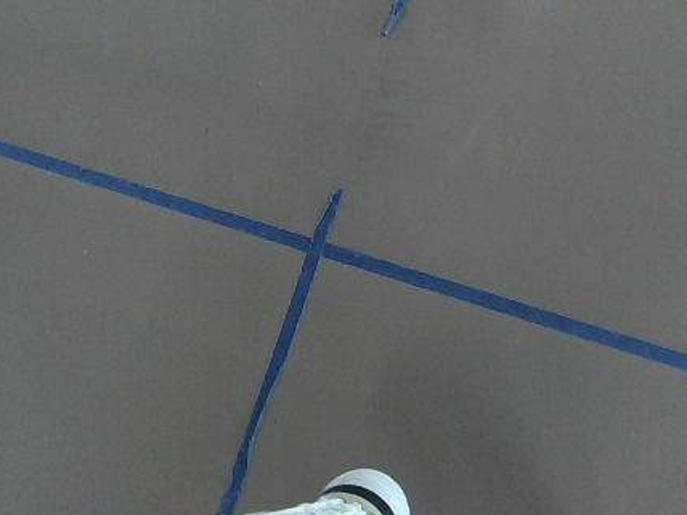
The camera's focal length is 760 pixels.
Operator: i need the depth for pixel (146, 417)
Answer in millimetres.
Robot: 476
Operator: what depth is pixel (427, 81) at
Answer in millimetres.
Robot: 485
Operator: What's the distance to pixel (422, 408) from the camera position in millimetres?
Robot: 460
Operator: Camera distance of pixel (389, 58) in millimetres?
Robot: 489
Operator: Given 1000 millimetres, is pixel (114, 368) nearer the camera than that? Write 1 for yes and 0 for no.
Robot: 1
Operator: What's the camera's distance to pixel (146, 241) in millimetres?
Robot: 489
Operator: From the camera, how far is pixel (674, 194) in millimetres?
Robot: 461
